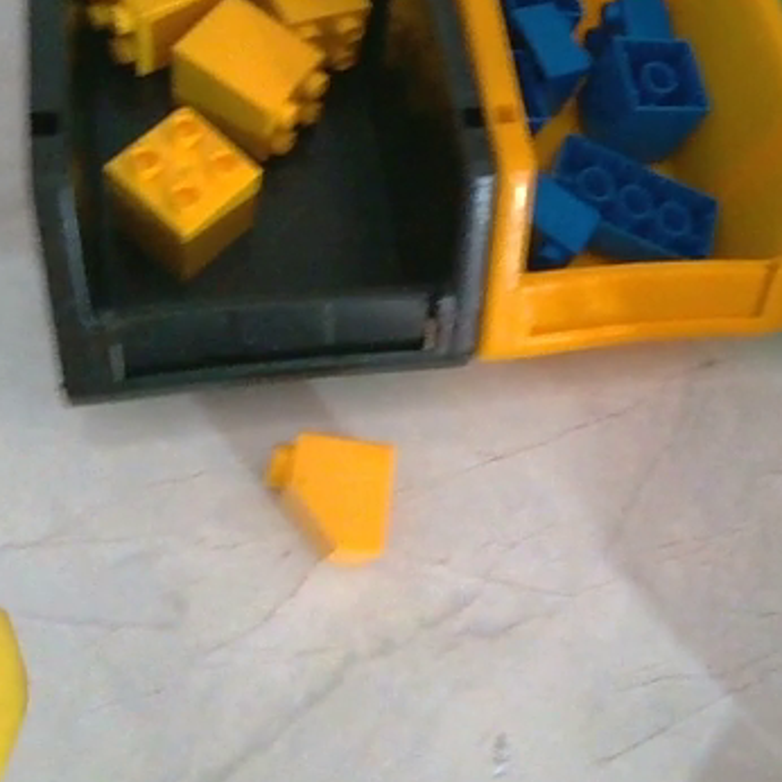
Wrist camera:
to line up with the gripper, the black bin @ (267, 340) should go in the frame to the right.
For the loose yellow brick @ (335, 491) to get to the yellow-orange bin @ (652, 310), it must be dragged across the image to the right.
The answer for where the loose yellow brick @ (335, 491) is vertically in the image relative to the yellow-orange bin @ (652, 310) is down.
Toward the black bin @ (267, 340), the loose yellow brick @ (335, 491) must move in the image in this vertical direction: up.
